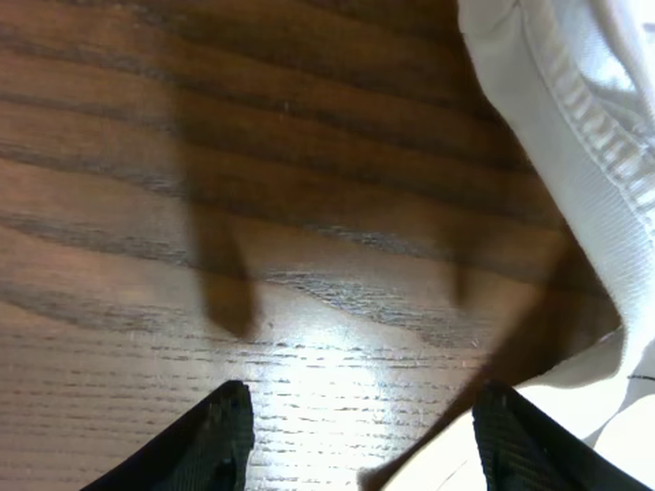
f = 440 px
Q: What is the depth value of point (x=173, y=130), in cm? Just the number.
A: 10
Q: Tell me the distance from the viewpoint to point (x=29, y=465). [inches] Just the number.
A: 5
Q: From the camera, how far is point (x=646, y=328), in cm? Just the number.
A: 9
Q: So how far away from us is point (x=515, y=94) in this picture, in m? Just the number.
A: 0.09
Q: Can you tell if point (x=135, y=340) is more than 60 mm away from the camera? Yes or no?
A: Yes.
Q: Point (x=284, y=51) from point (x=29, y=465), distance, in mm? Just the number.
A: 123
